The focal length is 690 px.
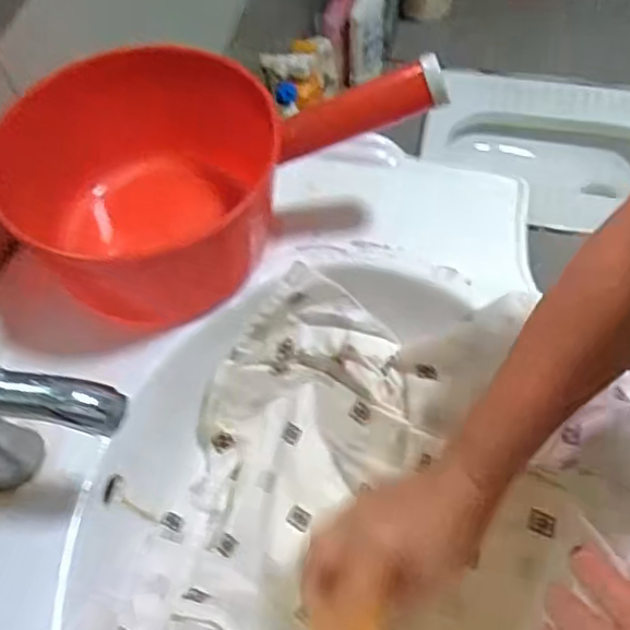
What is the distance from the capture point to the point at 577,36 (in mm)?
1717

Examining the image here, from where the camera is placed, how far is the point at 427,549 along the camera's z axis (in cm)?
39.2

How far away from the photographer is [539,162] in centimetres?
140.1

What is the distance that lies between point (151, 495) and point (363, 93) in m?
0.335

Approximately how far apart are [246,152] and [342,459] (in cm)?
25.6

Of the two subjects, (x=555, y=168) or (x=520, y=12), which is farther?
(x=520, y=12)

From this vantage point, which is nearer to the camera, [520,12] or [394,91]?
[394,91]

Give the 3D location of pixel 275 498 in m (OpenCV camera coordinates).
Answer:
(-0.032, 0.147, 0.556)

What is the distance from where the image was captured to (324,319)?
0.557m

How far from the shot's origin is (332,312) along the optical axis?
21.83 inches

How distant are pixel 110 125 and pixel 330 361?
0.250 m

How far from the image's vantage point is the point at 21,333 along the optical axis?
1.675 ft

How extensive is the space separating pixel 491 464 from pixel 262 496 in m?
0.225

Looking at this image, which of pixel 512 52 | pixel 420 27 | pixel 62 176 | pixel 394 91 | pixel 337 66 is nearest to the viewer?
pixel 394 91

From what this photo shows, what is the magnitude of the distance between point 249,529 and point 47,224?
283 millimetres

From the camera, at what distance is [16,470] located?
0.442 meters

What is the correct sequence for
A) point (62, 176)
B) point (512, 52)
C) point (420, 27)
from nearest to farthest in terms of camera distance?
1. point (62, 176)
2. point (420, 27)
3. point (512, 52)

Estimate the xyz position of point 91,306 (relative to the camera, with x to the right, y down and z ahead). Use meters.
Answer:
(-0.171, -0.007, 0.526)

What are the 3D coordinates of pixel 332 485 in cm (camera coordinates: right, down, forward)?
(1.4, 13.6, 55.4)

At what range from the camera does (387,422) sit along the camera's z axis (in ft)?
1.790

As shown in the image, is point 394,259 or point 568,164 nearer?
point 394,259

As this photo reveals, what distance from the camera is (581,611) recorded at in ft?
1.241

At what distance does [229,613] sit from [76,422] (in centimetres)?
23.4
